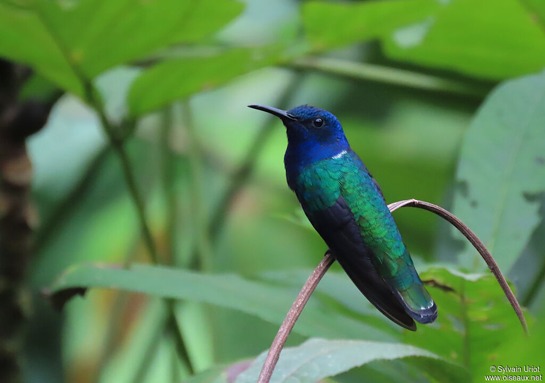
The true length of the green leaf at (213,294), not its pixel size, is 0.144 m.
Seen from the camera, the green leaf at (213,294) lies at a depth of 0.347 m.
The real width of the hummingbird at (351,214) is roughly 0.027 m.
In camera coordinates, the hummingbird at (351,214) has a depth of 0.305 m.
